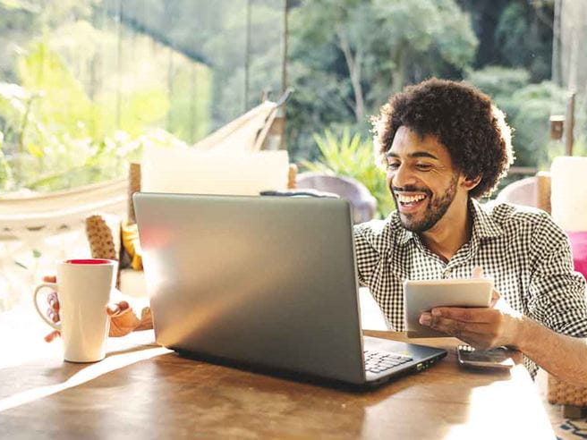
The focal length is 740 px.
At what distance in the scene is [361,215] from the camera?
344 cm

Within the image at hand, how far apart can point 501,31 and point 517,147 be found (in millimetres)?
1344

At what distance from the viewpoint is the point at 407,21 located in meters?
8.70

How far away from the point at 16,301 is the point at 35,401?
249 cm

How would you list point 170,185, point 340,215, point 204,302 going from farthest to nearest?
point 170,185 → point 204,302 → point 340,215

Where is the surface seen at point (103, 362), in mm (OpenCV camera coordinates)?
(-222, 167, 871)

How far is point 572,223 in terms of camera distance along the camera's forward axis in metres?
2.61

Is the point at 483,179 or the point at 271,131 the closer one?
the point at 483,179

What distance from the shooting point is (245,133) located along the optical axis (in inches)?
137

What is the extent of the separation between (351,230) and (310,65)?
8.48 meters

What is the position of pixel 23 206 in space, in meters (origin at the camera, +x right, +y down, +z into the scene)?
(-1.00, -0.05, 2.78)

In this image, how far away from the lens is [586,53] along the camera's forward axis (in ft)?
15.7

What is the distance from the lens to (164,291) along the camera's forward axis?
2.91 ft

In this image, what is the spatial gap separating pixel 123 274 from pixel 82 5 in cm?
195

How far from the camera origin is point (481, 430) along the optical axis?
2.10 ft

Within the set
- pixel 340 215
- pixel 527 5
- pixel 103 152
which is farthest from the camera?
pixel 527 5

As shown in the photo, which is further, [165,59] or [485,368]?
[165,59]

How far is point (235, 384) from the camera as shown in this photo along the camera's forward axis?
2.56 feet

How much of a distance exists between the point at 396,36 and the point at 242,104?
4.68 meters

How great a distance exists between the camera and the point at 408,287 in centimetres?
81

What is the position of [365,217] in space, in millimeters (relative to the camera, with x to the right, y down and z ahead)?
(334, -10, 3439)

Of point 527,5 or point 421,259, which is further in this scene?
point 527,5

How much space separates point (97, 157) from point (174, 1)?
54.6 inches
